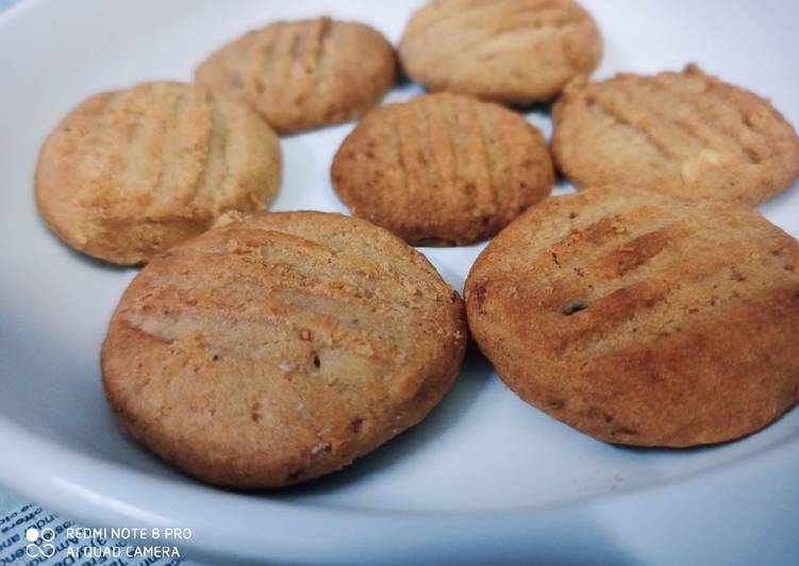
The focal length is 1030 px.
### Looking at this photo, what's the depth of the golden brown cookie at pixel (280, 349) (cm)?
About 15.1 cm.

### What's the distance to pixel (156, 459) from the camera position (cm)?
About 15.0 cm.

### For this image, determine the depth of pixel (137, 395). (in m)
About 0.149 m.

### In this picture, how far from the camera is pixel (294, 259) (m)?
About 0.166 m.

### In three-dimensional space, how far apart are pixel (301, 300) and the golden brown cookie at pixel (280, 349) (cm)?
About 1.1 cm.

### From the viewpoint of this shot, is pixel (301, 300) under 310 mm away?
Yes.

